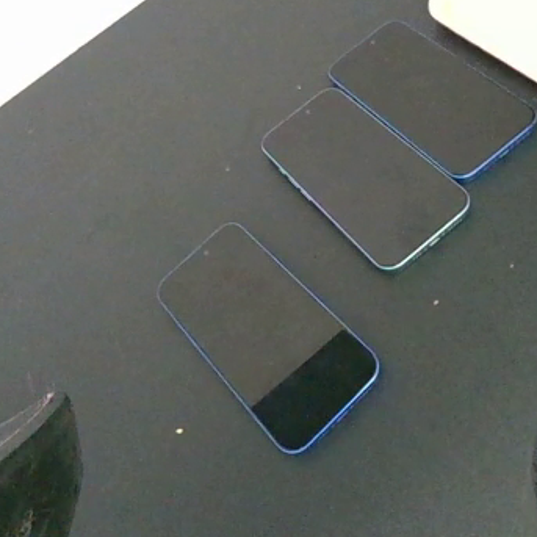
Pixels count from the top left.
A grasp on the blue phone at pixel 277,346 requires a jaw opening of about 7 cm.
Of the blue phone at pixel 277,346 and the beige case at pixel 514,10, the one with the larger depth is the beige case.
